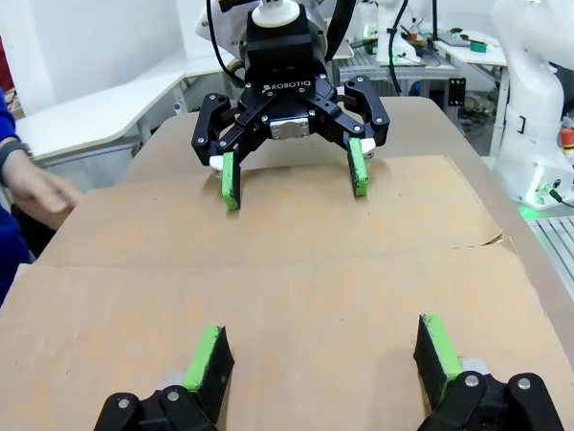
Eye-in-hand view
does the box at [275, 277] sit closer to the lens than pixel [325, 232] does yep
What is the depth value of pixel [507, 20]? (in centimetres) 45.8 cm
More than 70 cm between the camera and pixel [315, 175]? nope
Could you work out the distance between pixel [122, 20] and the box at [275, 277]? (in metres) 2.309 m
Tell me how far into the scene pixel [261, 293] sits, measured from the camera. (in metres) 0.172 m
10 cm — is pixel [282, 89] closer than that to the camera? nope
